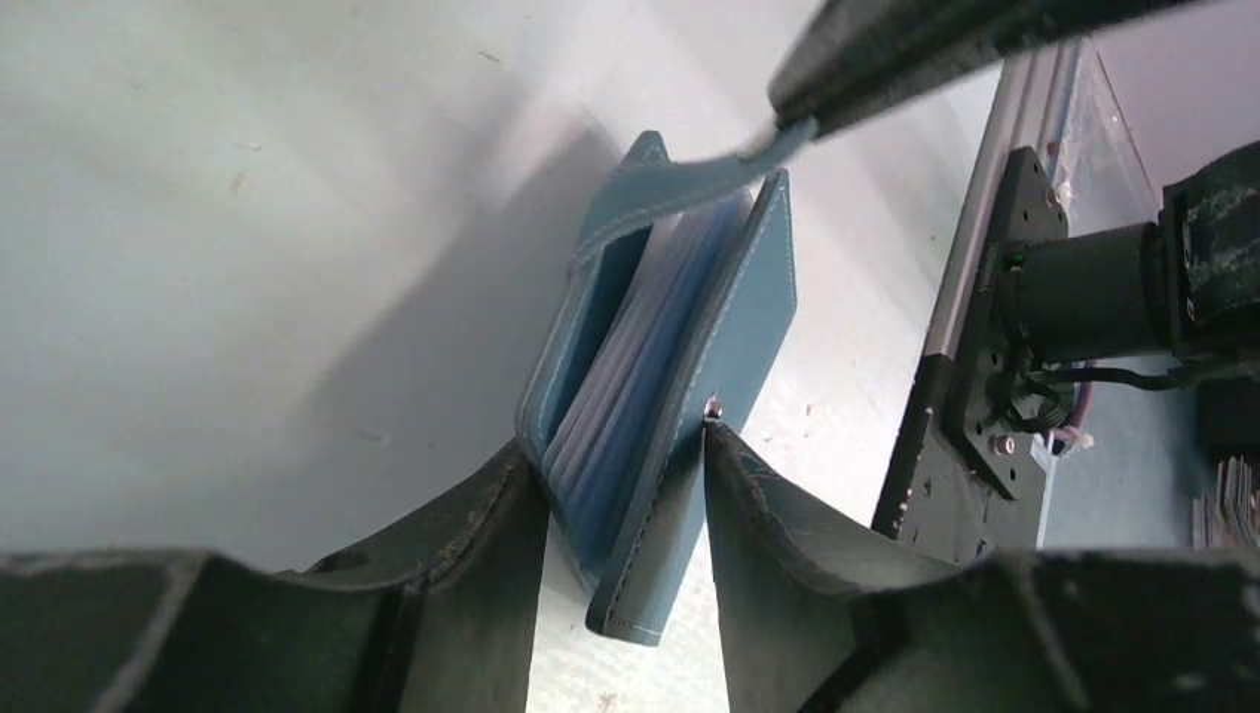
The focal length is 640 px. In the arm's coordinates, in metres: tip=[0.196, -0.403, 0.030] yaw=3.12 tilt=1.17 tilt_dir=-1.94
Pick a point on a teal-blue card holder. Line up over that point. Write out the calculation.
Teal-blue card holder: pixel (669, 372)
Where the gripper would land: (574, 438)
Offset right in the image ≈ -0.008 m, ignoring height (the point only appears right of the landing spot because of the viewpoint)
Offset up in the image ≈ 0.011 m
Image right, in the arm's axes = (cos(yaw), sin(yaw)) = (cos(3.12), sin(3.12)) = (-1.000, 0.022)
Image up, in the arm's axes = (-sin(yaw), cos(yaw)) = (-0.022, -1.000)
Move = offset right × image right + offset up × image up = -0.008 × (-1.000, 0.022) + 0.011 × (-0.022, -1.000) = (0.008, -0.011) m
Target = tip + move = (0.196, -0.403) + (0.008, -0.011) = (0.204, -0.414) m
Distance to move = √(0.008² + (-0.011)²) = 0.014 m
Lined up before the move (within 0.02 m)? 0.014 < 0.02, so yes
